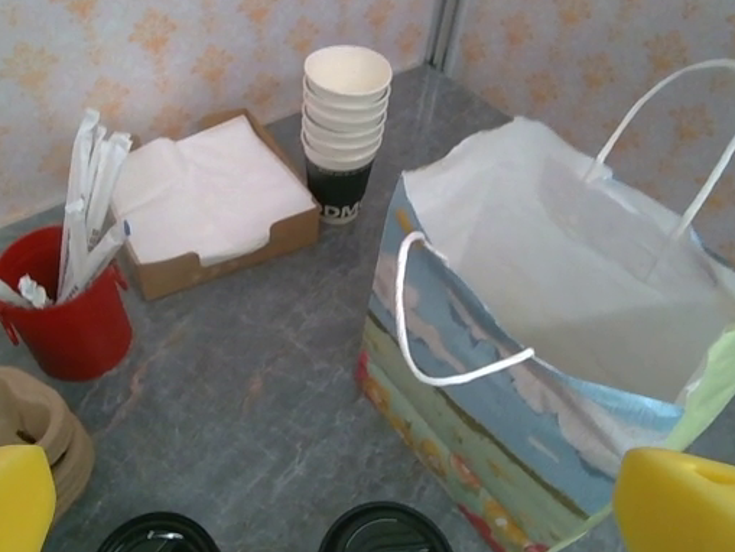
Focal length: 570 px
Query: Would the surface at (299,337) be farther from the viewpoint than the surface at (708,59)? (yes/no)
Result: no
Query: If you measured from the camera, would the surface at (419,181) or the surface at (376,463) be closer? Tell me briefly.
Result: The surface at (419,181), I think.
Query: is the surface at (484,155) more distant from the lens than the surface at (727,33)
(yes/no)
Result: no
Query: What's the distance between the surface at (708,59) and the surface at (419,181)? Tell me briefly.
Result: My estimate is 538 millimeters.
Query: Estimate how far from the lens the surface at (214,263) is. Tell me briefly.
Result: It's about 592 millimeters away.
Query: What's the 3D distance the surface at (299,337) to the surface at (376,463)? Tell me briefly.
Result: Estimated: 148 millimeters.
